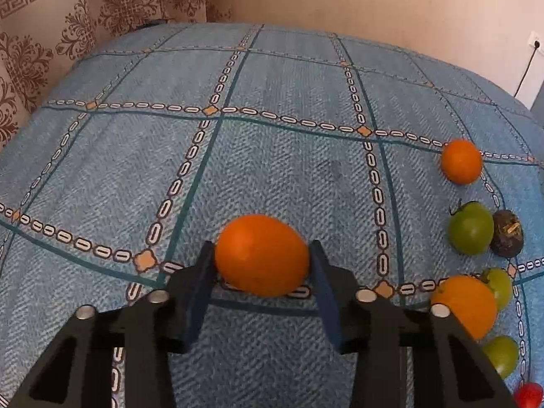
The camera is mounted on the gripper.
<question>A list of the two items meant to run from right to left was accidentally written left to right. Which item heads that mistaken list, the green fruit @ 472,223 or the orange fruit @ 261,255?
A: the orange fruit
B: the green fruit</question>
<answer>A: the orange fruit</answer>
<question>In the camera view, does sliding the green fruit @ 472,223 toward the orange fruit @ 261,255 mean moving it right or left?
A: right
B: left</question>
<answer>B: left</answer>
